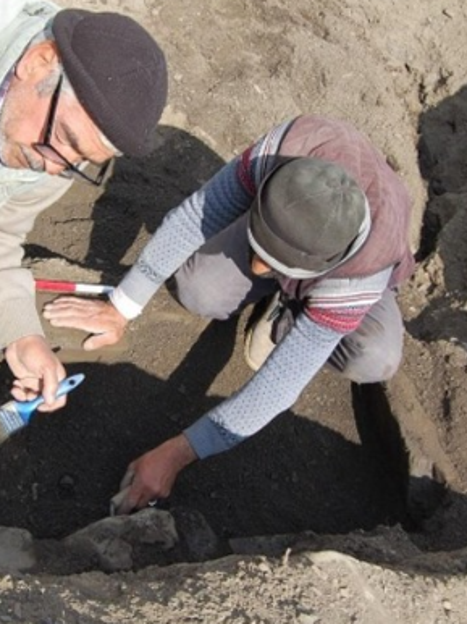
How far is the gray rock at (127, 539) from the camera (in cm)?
260.7
